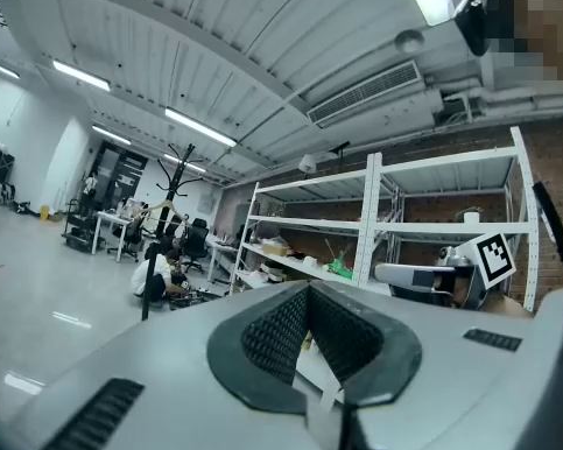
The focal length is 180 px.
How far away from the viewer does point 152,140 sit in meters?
4.017

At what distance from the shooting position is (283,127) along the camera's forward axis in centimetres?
251.9

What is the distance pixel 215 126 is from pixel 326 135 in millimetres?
2207

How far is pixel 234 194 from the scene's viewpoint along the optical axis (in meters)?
5.404

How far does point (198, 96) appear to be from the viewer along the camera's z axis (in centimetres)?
212.9

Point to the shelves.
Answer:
(329, 227)

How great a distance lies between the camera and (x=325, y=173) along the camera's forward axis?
2541mm

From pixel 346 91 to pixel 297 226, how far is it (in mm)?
1848

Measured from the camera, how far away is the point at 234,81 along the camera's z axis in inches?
67.95

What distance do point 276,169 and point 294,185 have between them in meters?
1.803

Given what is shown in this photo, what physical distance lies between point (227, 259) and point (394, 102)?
4435mm

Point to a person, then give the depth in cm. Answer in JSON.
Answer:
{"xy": [159, 278], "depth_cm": 189.0}

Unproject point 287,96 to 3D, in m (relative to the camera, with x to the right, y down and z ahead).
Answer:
(0.034, -1.446, 1.667)

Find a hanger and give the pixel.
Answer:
(164, 208)

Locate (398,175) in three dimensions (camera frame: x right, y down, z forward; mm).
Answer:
(878, -357, 1118)

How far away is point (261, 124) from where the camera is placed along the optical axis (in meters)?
2.569

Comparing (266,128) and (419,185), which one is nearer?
(419,185)

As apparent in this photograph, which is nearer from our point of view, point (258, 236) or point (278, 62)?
point (278, 62)

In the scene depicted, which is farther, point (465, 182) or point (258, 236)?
point (258, 236)

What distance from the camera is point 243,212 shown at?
3.629 metres

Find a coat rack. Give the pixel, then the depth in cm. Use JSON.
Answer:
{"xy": [176, 176], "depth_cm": 120.2}
